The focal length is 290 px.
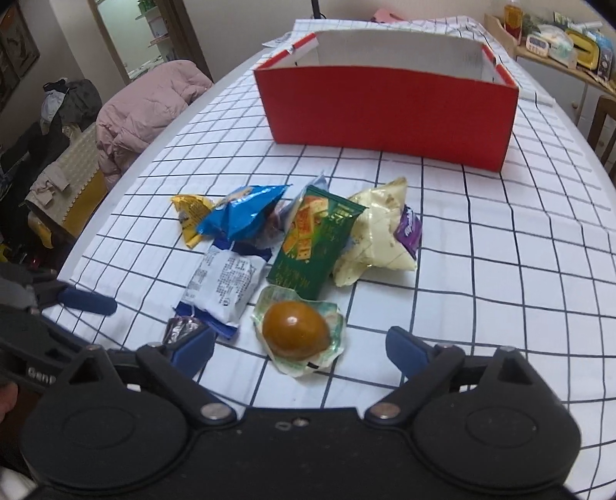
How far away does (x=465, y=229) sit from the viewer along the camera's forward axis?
225mm

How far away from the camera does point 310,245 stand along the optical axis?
204mm

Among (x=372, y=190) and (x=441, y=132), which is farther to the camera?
(x=441, y=132)

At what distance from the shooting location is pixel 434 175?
0.27 meters

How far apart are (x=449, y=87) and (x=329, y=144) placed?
16.1 centimetres

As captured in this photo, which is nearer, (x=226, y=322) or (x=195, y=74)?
(x=226, y=322)

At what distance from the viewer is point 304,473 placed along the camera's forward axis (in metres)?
0.04

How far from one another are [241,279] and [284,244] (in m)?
0.04

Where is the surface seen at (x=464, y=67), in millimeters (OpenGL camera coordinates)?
(251, 301, -315)

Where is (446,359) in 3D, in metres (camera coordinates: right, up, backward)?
(0.045, -0.030, -0.077)

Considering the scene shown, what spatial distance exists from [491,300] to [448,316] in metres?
0.04

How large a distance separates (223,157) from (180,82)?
36.18 inches

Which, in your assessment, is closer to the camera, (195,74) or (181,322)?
(181,322)

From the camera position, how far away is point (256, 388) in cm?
18.5

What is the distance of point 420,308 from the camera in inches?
7.71

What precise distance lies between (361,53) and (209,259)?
1.318 ft

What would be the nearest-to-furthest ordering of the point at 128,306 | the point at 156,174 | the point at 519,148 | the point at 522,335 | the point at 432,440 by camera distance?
the point at 432,440, the point at 522,335, the point at 128,306, the point at 519,148, the point at 156,174

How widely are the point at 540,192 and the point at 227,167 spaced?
37.9 centimetres

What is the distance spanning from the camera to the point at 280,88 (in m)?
0.27

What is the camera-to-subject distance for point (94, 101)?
1.33 meters

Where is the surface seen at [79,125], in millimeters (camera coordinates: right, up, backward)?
(-1485, 909, -1310)

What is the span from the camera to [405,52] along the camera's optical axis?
1.114 feet

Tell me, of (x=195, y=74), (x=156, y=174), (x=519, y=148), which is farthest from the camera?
(x=195, y=74)
